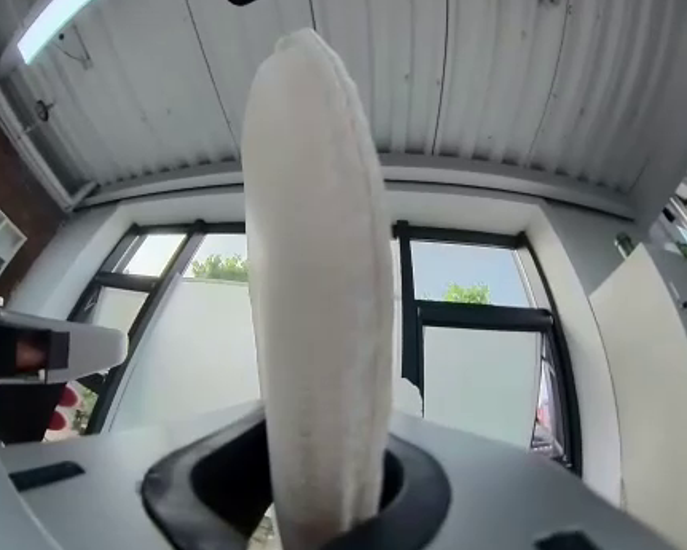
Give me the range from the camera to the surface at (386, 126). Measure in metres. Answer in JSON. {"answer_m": 1.46}
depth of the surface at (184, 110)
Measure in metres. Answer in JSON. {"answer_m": 1.34}
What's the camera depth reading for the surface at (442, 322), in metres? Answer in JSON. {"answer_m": 1.29}
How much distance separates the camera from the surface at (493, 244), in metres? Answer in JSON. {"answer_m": 1.66}
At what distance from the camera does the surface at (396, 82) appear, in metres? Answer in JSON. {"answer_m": 1.23}
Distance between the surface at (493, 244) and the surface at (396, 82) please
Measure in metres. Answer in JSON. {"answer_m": 1.25}
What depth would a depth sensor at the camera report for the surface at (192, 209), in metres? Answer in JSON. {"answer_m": 1.74}
